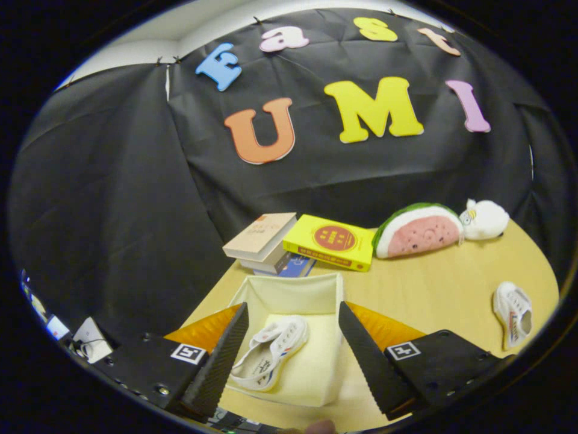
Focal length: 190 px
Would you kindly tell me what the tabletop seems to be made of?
The tabletop seems to be made of light-coloured wood.

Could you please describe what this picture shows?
A two-jawed gripper reaches over a wooden-looking table with a pale bin holding a white shoe, another white shoe to the right, some books, a watermelon-slice plush and a white fluffy toy, in front of a black backdrop with colourful letters.

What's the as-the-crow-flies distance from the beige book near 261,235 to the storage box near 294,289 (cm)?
That's roughly 33.3 centimeters.

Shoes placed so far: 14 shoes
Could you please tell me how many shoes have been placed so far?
So far, 14 shoes have been placed.

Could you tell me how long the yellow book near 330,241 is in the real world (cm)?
Looks like 26.4 centimeters.

